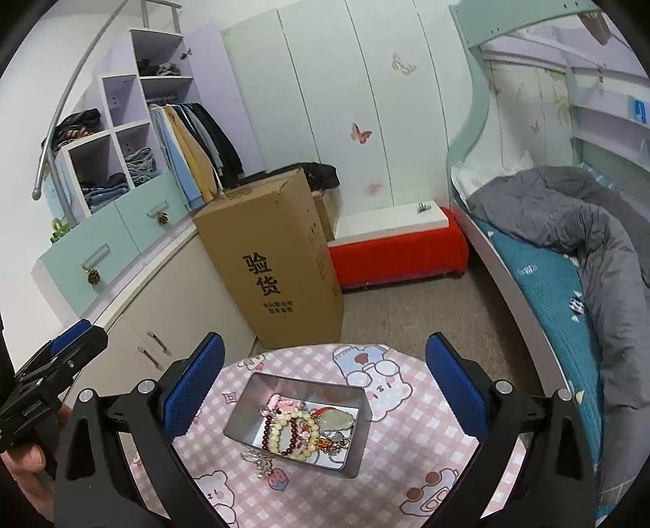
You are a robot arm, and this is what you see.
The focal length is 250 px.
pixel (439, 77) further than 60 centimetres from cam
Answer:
yes
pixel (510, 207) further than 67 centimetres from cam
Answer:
yes
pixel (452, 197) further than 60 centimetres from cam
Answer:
yes
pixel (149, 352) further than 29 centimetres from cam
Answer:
yes
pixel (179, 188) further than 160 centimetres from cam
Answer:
no
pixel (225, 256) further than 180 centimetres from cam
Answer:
no
